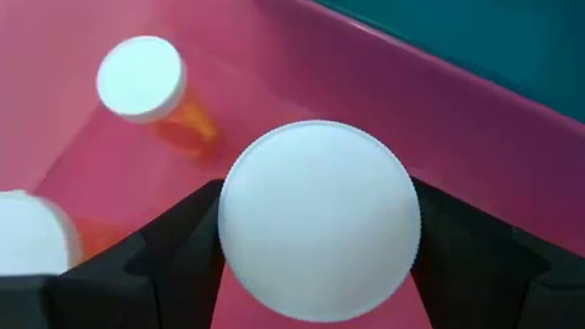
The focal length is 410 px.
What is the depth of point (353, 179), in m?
0.094
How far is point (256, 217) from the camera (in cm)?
9.2
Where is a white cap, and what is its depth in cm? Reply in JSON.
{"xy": [320, 207], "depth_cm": 9.2}
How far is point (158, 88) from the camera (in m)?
0.120
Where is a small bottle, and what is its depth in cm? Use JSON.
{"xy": [146, 95], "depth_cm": 12.0}
